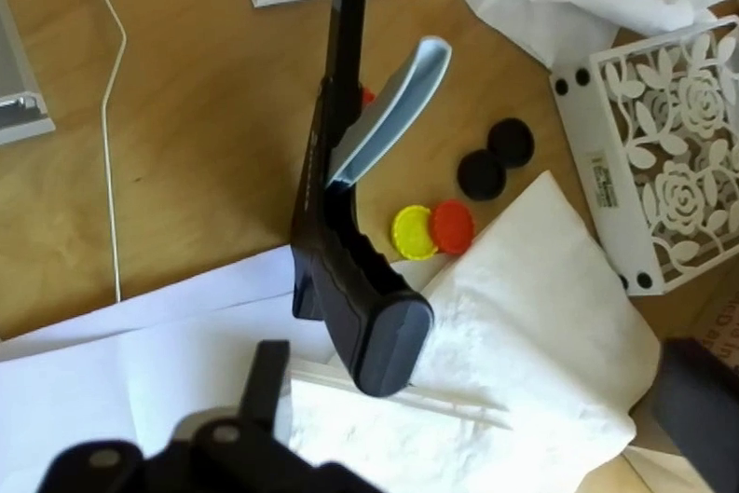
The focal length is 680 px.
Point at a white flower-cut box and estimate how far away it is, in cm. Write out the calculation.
Pixel: (662, 104)
Opposite edges: (642, 41), (713, 266)
Size in the image = sqrt((713 - 642)^2 + (266 - 41)^2) = 236 px
Physical size ≈ 15.4 cm
Distance from the camera = focal length * physical size / size in the image = 680 * 15.4 / 236 = 44.4 cm
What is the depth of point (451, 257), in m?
0.404
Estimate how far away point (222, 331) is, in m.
0.343
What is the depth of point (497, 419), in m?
0.397
